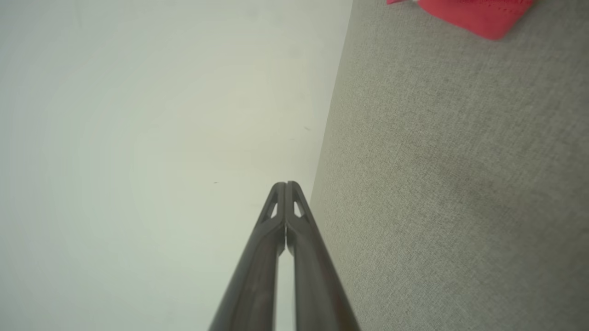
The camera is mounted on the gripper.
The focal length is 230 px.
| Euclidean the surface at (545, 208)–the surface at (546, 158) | 0.9 inches. |
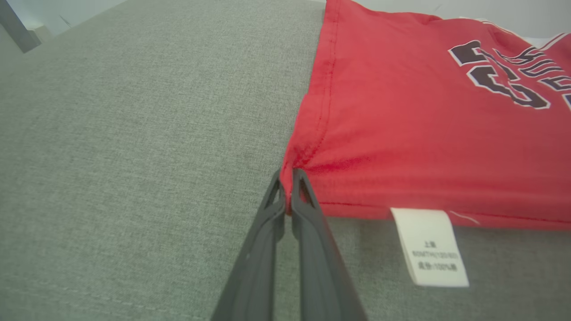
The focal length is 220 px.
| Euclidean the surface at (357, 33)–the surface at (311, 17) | 2.9 inches. |
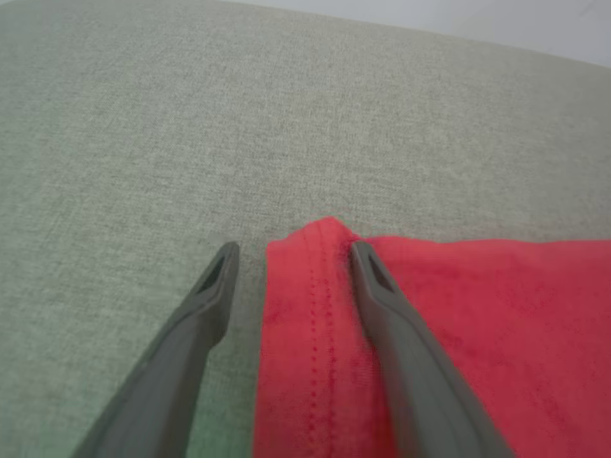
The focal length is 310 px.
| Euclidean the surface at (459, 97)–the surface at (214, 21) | 6.5 inches. |
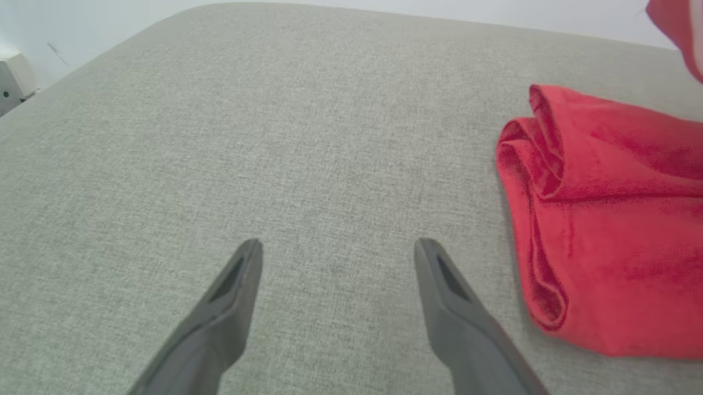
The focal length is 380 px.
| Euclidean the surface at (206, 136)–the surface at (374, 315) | 5.9 inches. |
